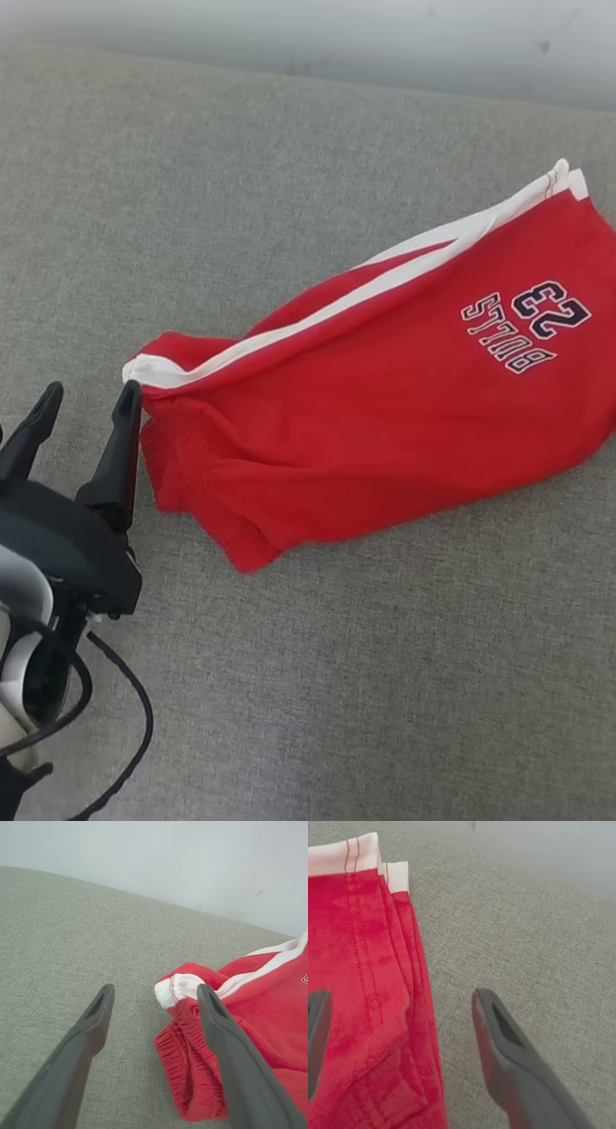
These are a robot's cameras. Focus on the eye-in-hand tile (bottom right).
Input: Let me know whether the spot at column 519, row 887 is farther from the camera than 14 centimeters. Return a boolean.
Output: True
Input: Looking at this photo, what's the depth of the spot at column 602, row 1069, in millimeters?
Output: 153 millimeters.
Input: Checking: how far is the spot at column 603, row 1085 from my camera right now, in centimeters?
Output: 14.9 centimeters.
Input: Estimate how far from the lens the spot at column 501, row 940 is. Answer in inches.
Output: 7.1 inches.
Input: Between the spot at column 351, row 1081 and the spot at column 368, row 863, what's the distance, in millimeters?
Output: 103 millimeters.
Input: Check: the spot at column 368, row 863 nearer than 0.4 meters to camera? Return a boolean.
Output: True
